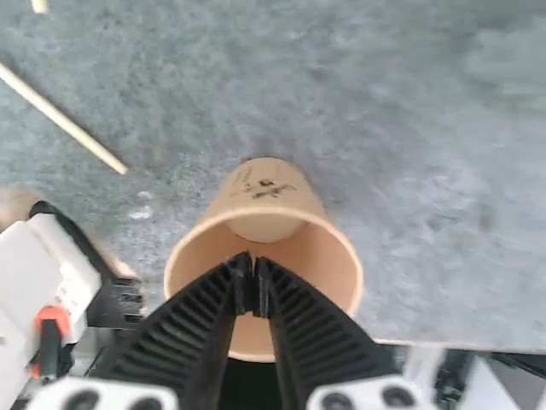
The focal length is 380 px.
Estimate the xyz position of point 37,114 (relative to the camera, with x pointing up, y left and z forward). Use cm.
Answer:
(4.7, 12.7, 20.0)

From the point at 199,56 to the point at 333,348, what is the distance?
15.6cm

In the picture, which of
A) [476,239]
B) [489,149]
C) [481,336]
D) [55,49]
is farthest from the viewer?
[481,336]

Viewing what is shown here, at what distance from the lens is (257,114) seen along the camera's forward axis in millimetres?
204

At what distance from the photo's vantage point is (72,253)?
22.8 centimetres

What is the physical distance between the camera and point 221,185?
0.22 m

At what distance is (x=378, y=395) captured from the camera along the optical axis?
73 mm

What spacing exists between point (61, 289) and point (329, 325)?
0.597ft

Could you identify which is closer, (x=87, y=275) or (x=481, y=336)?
(x=87, y=275)

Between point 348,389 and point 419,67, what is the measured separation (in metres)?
0.17

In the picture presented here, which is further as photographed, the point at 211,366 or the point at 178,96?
the point at 178,96

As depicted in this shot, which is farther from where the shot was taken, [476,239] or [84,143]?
[476,239]

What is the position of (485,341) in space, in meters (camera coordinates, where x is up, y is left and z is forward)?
(-0.098, -0.148, 0.280)

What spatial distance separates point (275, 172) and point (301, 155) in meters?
0.04

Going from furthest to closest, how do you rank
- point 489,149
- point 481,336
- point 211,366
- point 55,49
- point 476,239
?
point 481,336, point 476,239, point 489,149, point 55,49, point 211,366

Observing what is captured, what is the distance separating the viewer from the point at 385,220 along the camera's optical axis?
0.770 ft

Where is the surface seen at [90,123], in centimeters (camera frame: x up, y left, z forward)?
(4.3, 10.1, 20.3)

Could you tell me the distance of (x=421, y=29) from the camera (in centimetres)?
18.9

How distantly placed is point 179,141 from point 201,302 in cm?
12.4

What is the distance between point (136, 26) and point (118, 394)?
16.9 centimetres

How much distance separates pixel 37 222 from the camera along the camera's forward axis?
21.7 centimetres

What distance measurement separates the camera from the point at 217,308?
0.10 meters

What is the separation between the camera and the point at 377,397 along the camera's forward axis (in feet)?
0.24
